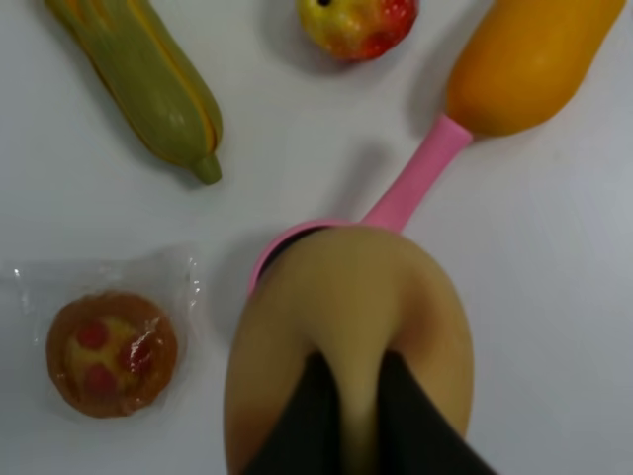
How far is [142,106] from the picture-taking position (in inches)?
12.41

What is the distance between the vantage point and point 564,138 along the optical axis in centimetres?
34.5

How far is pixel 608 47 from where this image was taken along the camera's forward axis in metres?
0.35

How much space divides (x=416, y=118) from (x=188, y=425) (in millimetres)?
214

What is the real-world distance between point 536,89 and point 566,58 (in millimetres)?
20

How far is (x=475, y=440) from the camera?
1.114 feet

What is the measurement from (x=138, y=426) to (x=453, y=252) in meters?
0.20

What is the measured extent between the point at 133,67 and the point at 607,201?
0.883ft

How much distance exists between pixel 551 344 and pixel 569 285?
0.04 metres

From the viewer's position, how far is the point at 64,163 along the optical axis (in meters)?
0.34

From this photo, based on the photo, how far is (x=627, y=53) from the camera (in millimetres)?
345

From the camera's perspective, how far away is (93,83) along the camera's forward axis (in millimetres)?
346

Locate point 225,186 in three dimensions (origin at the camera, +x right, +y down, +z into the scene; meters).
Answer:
(-0.053, -0.028, 0.355)

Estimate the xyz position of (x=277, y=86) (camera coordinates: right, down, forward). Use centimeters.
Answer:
(-2.3, -8.7, 35.5)

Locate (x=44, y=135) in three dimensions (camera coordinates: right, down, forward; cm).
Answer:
(-15.2, -5.5, 34.0)

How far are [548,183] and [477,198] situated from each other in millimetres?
40

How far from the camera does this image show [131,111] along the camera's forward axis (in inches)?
12.63

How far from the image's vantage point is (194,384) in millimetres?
334
